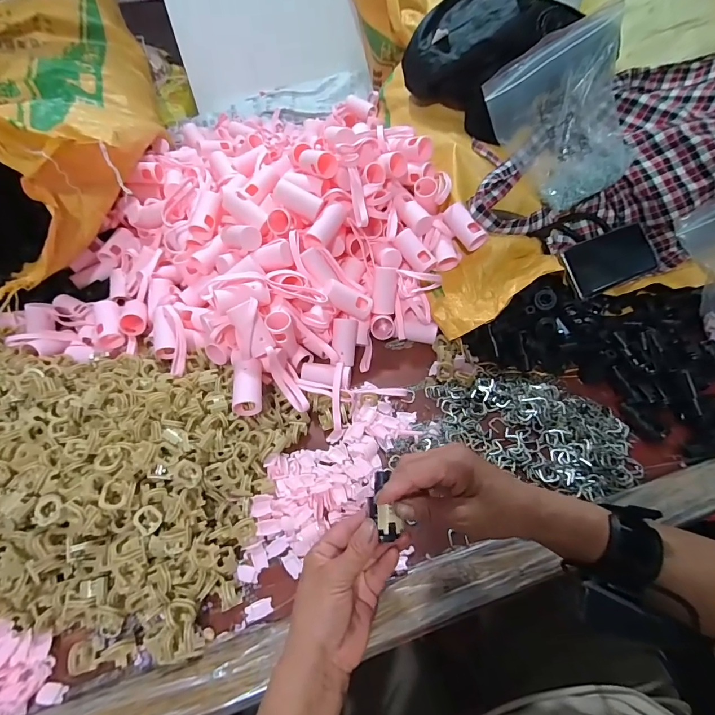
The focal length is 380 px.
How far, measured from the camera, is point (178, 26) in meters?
0.836

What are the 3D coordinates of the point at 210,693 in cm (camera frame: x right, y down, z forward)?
(-11.8, 27.0, 30.9)

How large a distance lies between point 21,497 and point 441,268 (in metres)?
0.529

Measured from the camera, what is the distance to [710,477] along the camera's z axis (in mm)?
399

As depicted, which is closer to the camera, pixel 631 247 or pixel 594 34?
pixel 594 34

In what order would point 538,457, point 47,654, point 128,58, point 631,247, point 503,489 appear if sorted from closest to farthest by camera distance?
point 503,489 → point 47,654 → point 538,457 → point 631,247 → point 128,58

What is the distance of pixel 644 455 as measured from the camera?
44.0 centimetres

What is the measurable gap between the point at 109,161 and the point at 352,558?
0.543 metres

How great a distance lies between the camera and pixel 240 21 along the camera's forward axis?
867 millimetres

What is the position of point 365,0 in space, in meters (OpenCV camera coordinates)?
(0.016, -0.717, 0.772)

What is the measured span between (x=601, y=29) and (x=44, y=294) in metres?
0.805

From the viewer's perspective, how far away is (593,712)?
0.330 m

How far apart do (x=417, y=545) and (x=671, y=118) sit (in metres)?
0.665

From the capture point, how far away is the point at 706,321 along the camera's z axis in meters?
0.529

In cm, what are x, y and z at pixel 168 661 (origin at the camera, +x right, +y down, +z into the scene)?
(-15.6, 25.2, 31.9)

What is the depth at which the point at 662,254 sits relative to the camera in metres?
0.575

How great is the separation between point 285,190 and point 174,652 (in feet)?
1.620

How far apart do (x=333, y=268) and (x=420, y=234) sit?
138mm

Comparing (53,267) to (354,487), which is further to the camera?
(53,267)

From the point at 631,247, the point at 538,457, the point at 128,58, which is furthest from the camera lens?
the point at 128,58

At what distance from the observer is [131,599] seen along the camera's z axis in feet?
1.102

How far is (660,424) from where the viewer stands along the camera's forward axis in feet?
1.450
